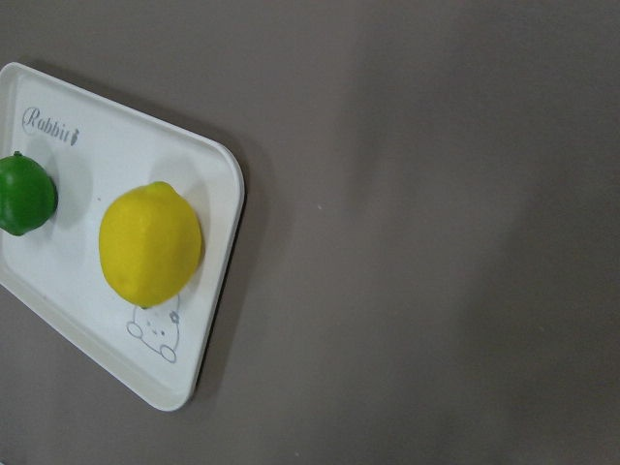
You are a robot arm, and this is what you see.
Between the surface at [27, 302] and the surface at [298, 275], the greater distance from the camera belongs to the surface at [27, 302].
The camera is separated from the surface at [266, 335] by 31cm.
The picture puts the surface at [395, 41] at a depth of 25cm.
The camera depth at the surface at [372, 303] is 27cm.
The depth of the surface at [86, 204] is 40cm.
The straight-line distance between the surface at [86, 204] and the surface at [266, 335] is 21cm.
